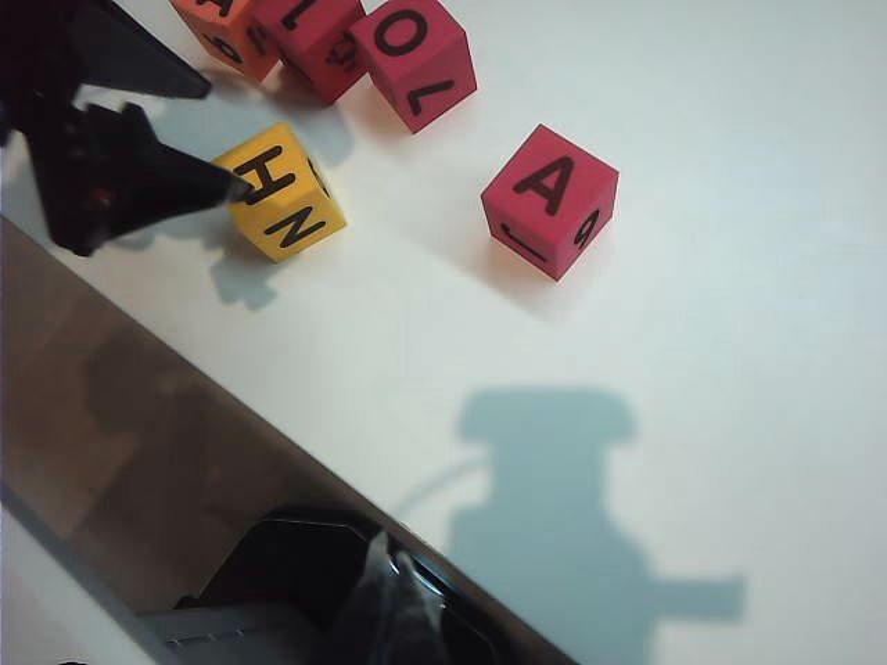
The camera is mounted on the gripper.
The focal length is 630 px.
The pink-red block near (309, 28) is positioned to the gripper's left.
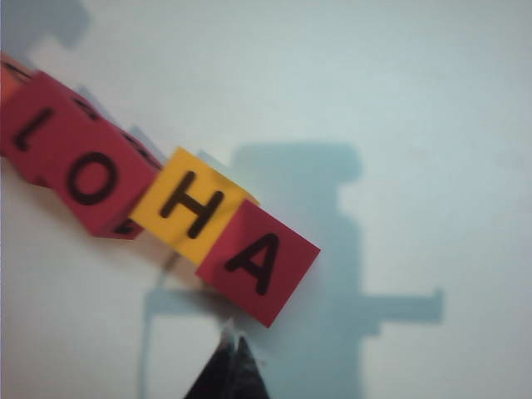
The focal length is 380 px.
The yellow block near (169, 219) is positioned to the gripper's left.
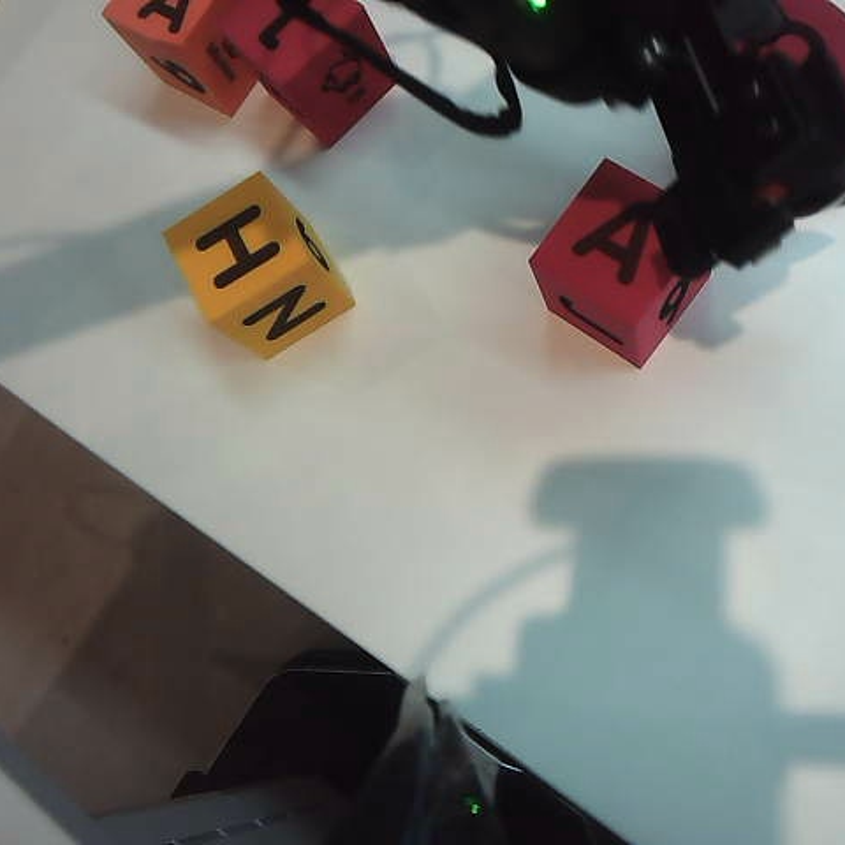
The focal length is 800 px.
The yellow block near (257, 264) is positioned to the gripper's left.
